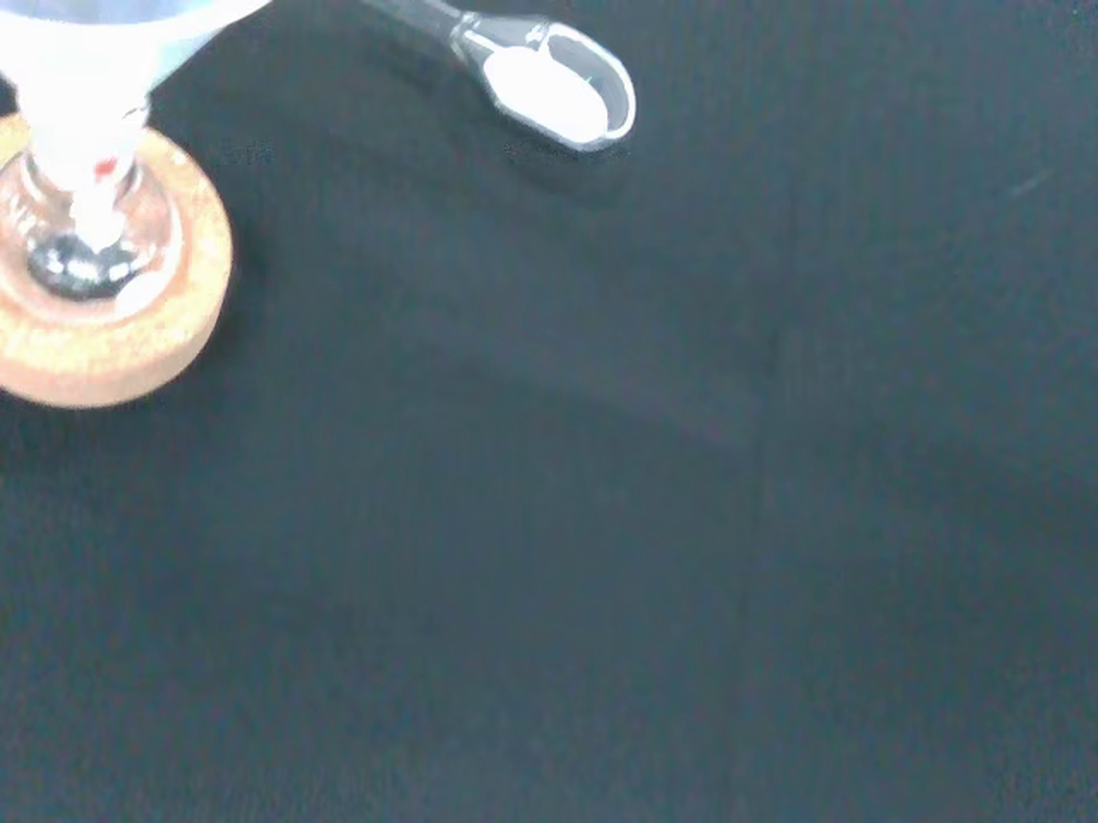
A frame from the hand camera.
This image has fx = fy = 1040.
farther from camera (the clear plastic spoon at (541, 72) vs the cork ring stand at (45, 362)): the clear plastic spoon
